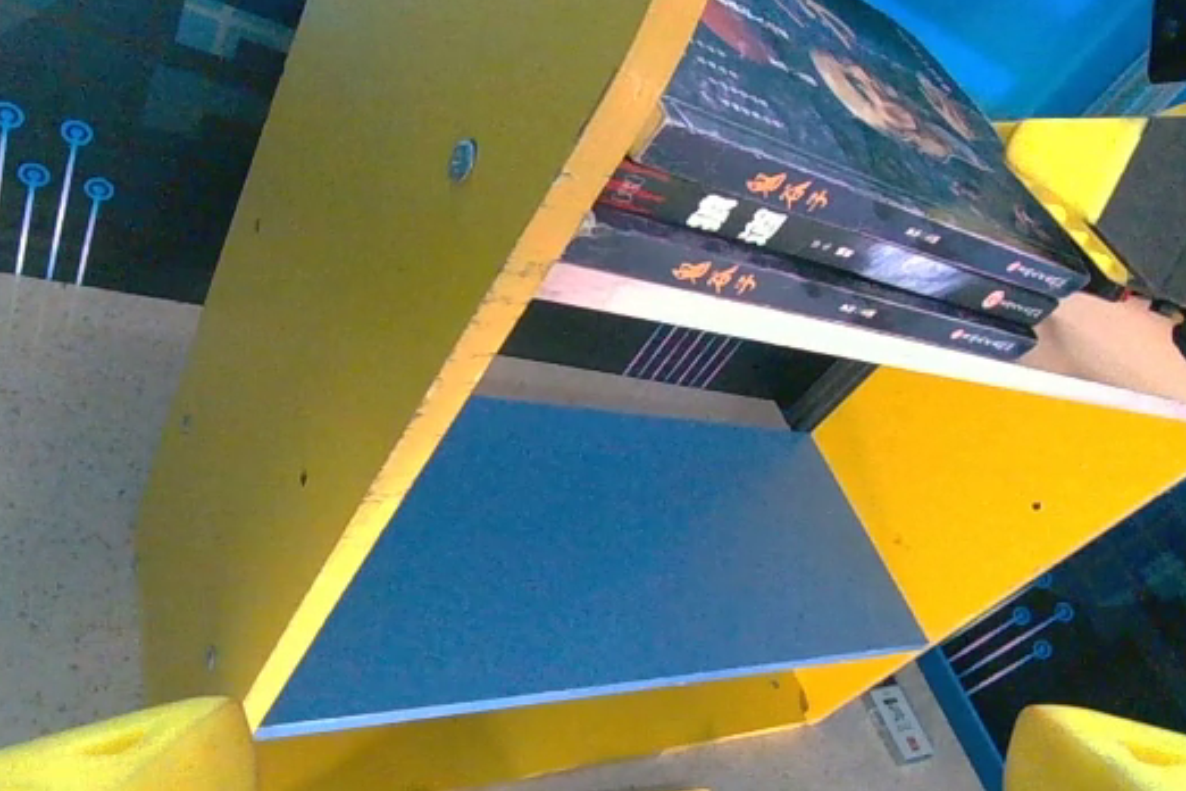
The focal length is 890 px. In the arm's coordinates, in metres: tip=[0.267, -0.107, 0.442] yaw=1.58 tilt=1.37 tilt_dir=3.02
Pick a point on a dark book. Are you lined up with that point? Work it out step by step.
Dark book: pixel (805, 107)
Spot straight below the gripper: below the image
Offset right in the image ≈ 0.044 m
Offset up in the image ≈ 0.192 m
Image right, in the arm's axes = (cos(yaw), sin(yaw)) = (cos(1.58), sin(1.58)) = (-0.009, 1.000)
Image up, in the arm's axes = (-sin(yaw), cos(yaw)) = (-1.000, -0.009)
Move = offset right · image right + offset up · image up = 0.044 · (-0.009, 1.000) + 0.192 · (-1.000, -0.009) = (-0.192, 0.042) m
Target = tip + move = (0.267, -0.107) + (-0.192, 0.042) = (0.075, -0.065) m
Length of the move = √((-0.192)² + 0.042²) = 0.197 m
Lined up (within 0.02 m)? 0.197 ≥ 0.02, so no
